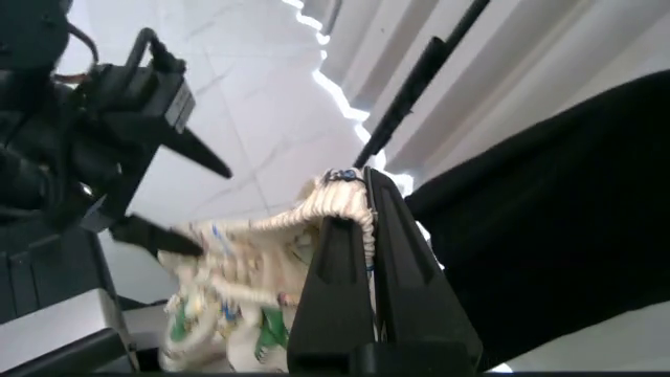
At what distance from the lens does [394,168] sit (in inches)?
51.32

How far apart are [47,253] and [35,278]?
29 millimetres

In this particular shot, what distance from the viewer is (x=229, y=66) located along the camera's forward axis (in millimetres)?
1386

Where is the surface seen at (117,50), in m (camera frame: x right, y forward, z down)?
(-0.791, 1.235, -0.508)

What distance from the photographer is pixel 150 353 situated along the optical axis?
57.8 centimetres

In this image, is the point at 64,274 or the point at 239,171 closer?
the point at 64,274

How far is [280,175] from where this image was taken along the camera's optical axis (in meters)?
1.18

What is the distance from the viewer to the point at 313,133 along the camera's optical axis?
133.2 cm

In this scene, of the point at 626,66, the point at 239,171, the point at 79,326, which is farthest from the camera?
the point at 239,171

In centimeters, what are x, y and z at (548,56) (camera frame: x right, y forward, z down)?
(53.8, 82.8, -32.8)

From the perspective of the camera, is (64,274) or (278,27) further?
(278,27)

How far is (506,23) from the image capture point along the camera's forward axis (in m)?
0.86

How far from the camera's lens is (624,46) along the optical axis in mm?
708

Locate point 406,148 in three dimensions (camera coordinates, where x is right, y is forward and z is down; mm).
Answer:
(272, 1227, -145)

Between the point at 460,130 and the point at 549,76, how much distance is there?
0.978ft

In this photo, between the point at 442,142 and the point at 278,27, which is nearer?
the point at 442,142

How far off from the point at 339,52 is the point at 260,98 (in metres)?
0.39

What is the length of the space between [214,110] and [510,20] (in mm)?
980

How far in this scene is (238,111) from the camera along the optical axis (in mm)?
1270

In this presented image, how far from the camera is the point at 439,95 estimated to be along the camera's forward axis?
41.85 inches

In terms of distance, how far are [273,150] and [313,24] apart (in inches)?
35.12

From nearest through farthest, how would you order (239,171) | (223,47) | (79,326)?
1. (79,326)
2. (239,171)
3. (223,47)

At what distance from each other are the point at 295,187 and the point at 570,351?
904 millimetres
